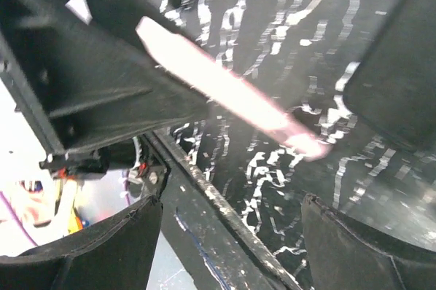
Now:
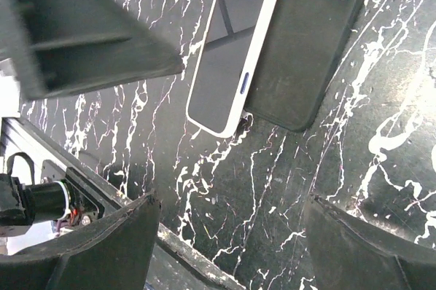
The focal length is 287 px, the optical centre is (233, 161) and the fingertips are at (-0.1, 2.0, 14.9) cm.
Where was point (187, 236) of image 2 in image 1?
[251, 222]
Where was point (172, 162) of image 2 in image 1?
[247, 143]
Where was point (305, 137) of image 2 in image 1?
[422, 159]
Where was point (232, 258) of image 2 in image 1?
[297, 259]
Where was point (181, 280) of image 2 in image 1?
[237, 259]
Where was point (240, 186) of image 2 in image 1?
[321, 191]
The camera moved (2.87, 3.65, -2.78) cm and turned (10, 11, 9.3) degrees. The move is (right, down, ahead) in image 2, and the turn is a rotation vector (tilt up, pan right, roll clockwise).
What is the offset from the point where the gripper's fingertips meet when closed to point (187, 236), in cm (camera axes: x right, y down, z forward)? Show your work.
Match in image 1: (251, 222)
Lens distortion: small
Without the rotation = (251, 222) rotated by (-10, -11, -9.3) degrees = (210, 278)
Shift in y = 278 - 236 = 42 px
Pixels from centre = 278 - 161 = 117 px
Depth = (focal length × move down - pixels from centre × move ahead) / shift = (287 × 3.65 - 117 × (-2.78)) / 42 = (1047.55 - (-325.26)) / 42 = 1372.81 / 42 = 32.7 cm
Right of the camera = (x - centre x) × depth / focal length = (187 - 233) × 32.7 / 287 = -5.2 cm
Down from the camera = (y - centre y) × depth / focal length = (236 - 161) × 32.7 / 287 = 8.5 cm
From the fingertips = (right, down, depth) - fingertips = (-5.2, 8.5, 32.7) - (-0.1, 2.0, 14.9) = (-5.1, 6.5, 17.8) cm
Is that point where the fingertips would close? no
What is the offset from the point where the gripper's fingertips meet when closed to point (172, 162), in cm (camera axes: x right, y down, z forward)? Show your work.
Match in image 1: (247, 143)
Lens distortion: small
Without the rotation = (247, 143) rotated by (-10, -11, -9.3) degrees = (193, 196)
Shift in y = 196 - 162 = 34 px
Pixels from centre = 196 - 161 = 35 px
Depth = (focal length × move down - pixels from centre × move ahead) / shift = (287 × 3.65 - 35 × (-2.78)) / 34 = (1047.55 - (-97.3)) / 34 = 1144.85 / 34 = 33.7 cm
Right of the camera = (x - centre x) × depth / focal length = (172 - 233) × 33.7 / 287 = -7.2 cm
Down from the camera = (y - centre y) × depth / focal length = (162 - 161) × 33.7 / 287 = 0.1 cm
From the fingertips = (right, down, depth) - fingertips = (-7.2, 0.1, 33.7) - (-0.1, 2.0, 14.9) = (-7.1, -1.9, 18.8) cm
Is that point where the fingertips would close? no
